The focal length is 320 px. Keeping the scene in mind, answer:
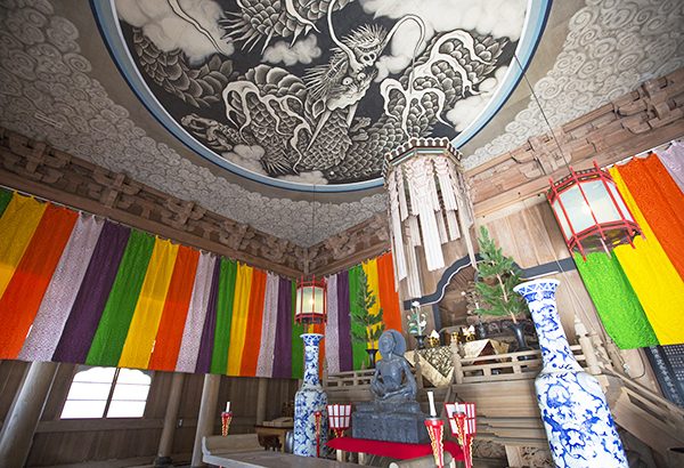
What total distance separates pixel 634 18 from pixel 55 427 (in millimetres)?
8704

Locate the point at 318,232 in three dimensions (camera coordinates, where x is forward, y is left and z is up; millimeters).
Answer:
(7141, 527, 39)

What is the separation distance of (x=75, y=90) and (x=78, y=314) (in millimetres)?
2931

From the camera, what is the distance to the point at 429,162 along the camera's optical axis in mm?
3395

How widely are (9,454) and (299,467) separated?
4483mm

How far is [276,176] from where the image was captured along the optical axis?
554cm

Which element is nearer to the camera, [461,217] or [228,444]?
[228,444]

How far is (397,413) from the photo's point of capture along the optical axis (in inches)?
100

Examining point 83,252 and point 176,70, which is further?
point 83,252

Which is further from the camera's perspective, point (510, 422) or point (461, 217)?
point (461, 217)

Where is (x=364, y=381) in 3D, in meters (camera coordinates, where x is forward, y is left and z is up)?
(4.58, -0.32, -2.14)

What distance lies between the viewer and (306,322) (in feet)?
16.4

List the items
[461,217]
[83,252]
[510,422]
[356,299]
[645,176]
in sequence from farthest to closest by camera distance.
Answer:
[356,299] → [83,252] → [645,176] → [461,217] → [510,422]

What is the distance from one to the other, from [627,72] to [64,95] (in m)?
7.03

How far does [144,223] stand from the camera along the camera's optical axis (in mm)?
5484

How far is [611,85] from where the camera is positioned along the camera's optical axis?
157 inches

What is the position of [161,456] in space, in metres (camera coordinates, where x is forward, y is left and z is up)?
(4.77, 2.72, -3.34)

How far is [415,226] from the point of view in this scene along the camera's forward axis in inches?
141

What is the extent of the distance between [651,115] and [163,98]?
6210 mm

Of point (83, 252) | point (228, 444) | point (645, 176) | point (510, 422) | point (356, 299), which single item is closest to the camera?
point (228, 444)

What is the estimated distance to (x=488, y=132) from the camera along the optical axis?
4652 mm

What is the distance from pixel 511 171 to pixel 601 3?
2282 mm

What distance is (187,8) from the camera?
3203mm
